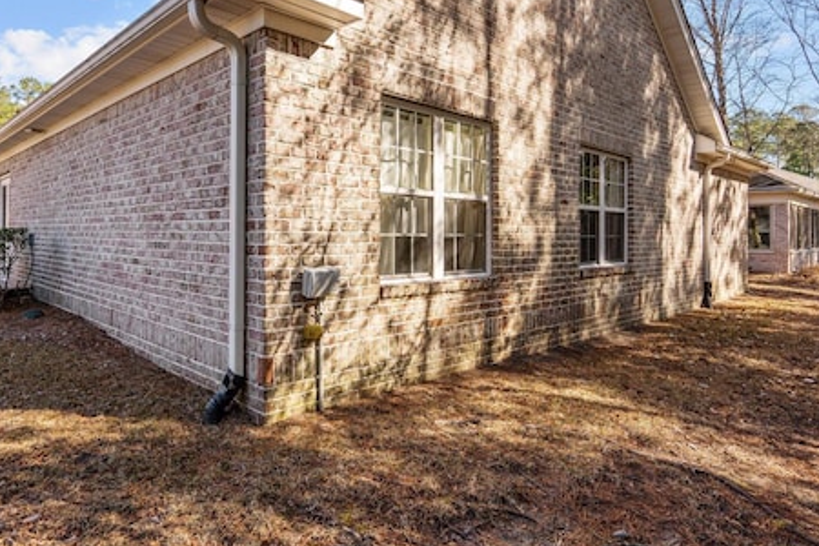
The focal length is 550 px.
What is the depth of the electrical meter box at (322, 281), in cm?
414.1
